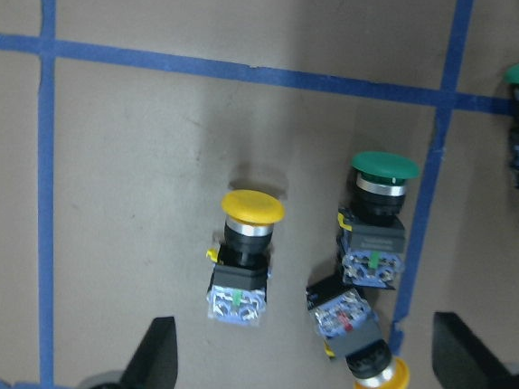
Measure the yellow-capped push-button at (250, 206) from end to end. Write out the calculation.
Actual span ≈ 3.7 cm
Edges: (221, 205), (283, 209)
Apparent span = √((283 − 221)² + (209 − 205)²) = 62 px
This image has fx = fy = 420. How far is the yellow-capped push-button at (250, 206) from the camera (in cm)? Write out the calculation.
Distance = focal length × actual span / apparent span = 420 × 3.7 / 62 = 25.1 cm
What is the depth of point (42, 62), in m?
0.248
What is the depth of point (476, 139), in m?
0.262
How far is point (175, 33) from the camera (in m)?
0.245
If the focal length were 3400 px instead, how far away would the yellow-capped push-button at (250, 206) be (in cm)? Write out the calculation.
Distance = focal length × actual span / apparent span = 3400 × 3.7 / 62 = 202.9 cm
